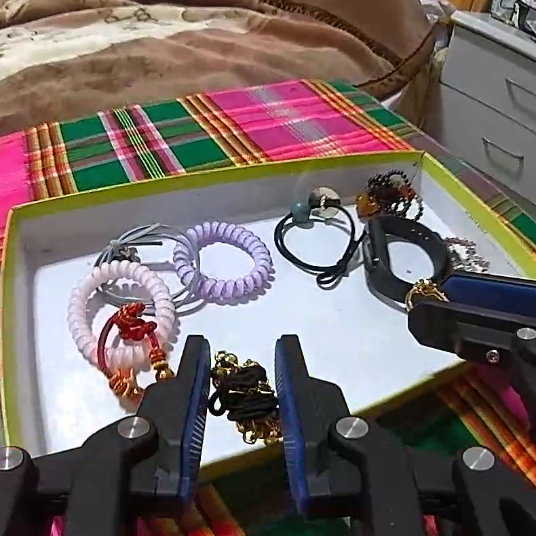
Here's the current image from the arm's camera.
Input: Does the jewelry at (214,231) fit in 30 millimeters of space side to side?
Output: no
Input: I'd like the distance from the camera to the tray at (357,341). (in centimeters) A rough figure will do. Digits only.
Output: 20
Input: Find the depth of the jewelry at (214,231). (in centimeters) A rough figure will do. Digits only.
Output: 24
